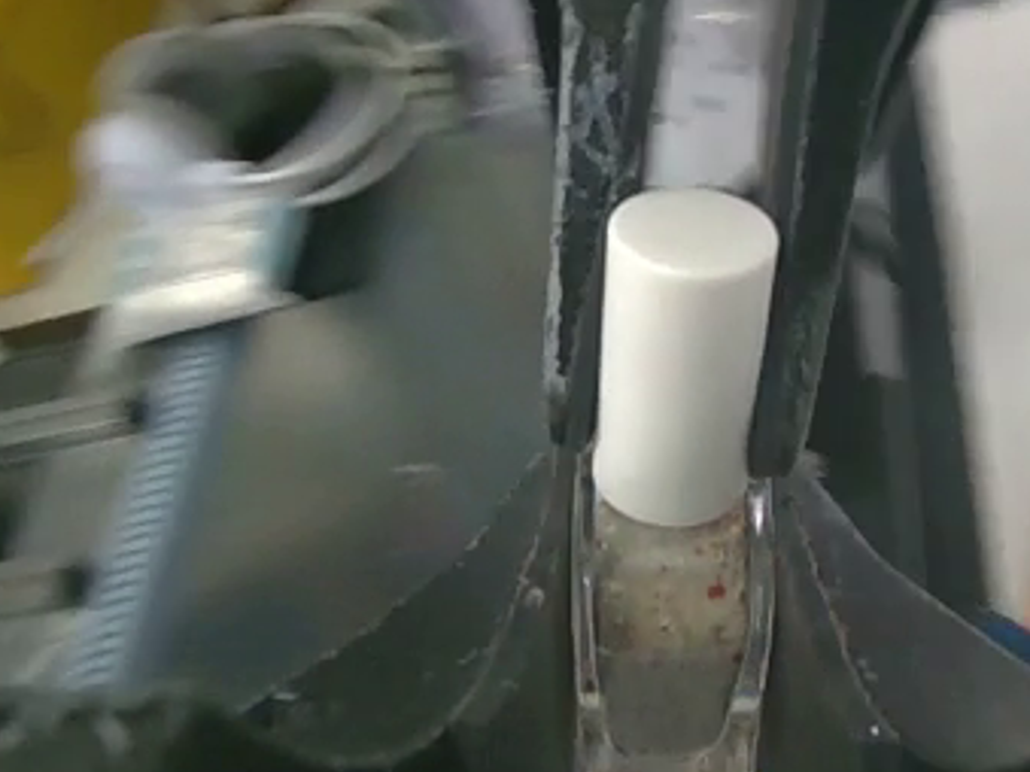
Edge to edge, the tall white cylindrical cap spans 15 millimeters.
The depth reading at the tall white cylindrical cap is 104 millimeters.
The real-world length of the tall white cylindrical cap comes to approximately 33 millimeters.
